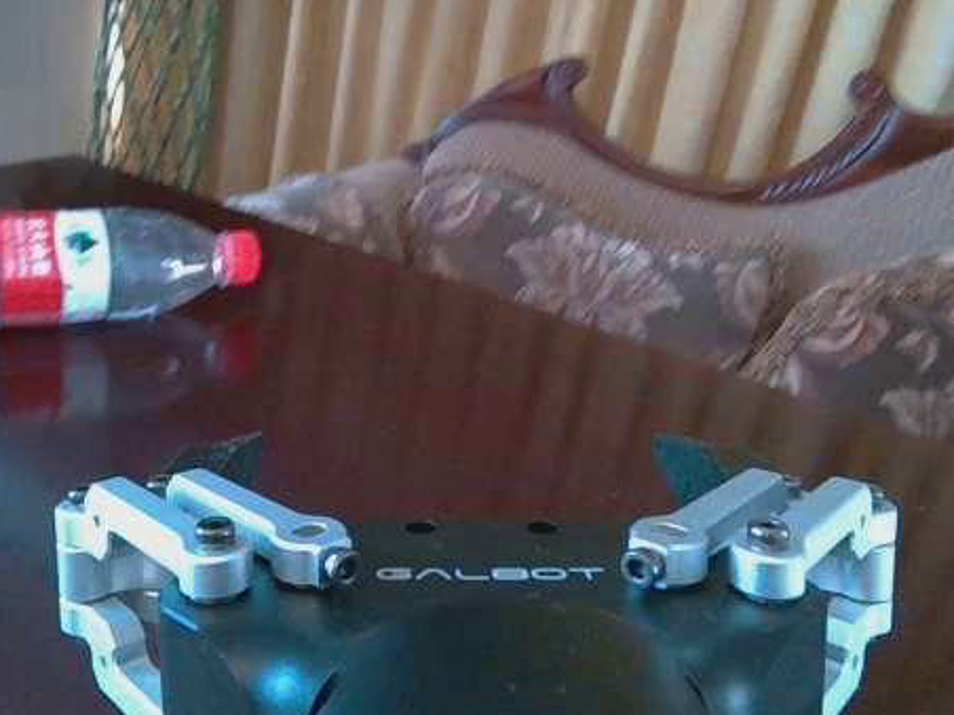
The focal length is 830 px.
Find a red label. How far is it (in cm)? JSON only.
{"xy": [24, 233], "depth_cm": 42.7}
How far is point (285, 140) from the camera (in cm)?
266.6
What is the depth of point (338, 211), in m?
1.541
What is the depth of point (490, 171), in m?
1.619
